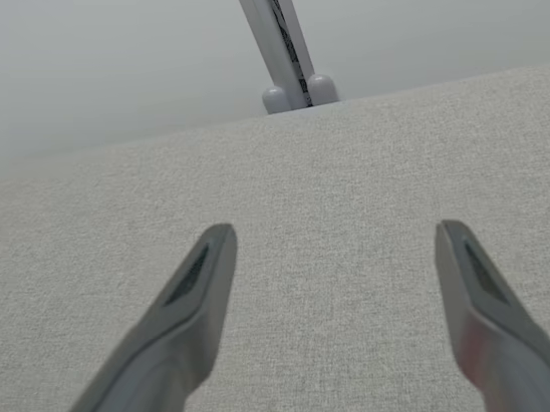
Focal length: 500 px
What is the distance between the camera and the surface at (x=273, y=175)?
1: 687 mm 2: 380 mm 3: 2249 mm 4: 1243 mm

2

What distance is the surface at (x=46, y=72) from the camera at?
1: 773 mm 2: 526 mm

1

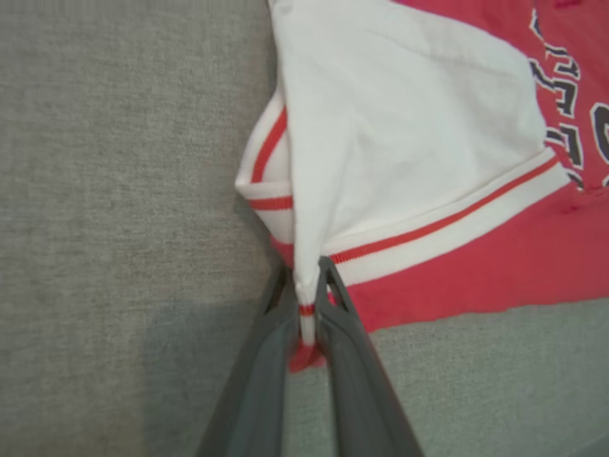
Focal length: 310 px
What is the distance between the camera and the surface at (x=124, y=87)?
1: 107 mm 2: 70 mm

1

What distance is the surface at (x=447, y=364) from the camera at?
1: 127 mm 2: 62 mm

1

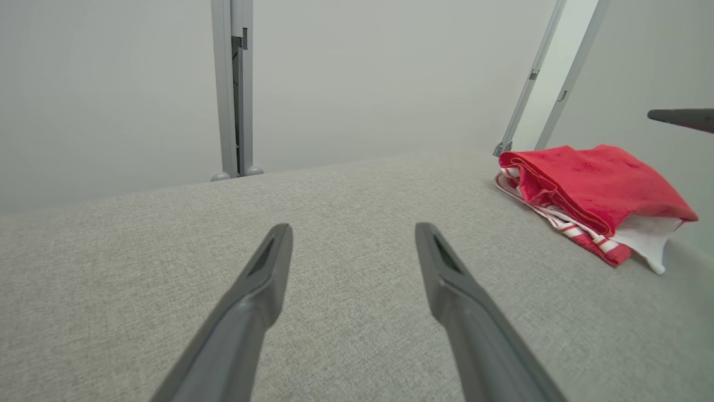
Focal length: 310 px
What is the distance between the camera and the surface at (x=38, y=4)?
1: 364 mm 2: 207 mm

1

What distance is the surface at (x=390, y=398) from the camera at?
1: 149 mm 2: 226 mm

1

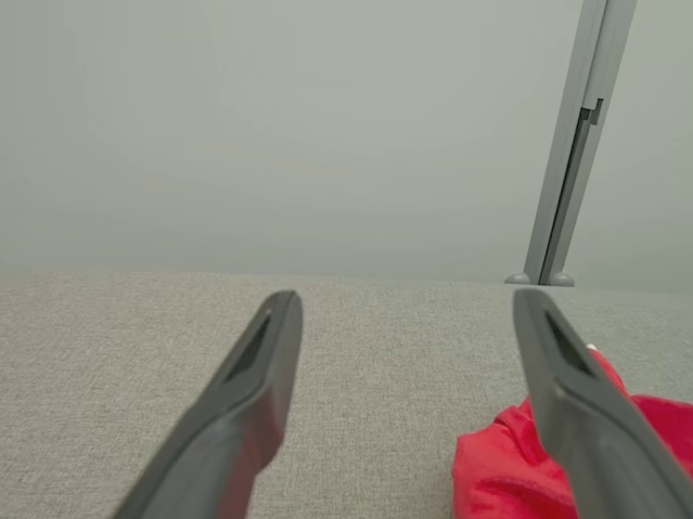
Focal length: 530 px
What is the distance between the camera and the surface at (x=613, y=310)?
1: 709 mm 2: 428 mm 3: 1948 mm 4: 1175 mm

2

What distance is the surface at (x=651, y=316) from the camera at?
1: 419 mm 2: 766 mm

1

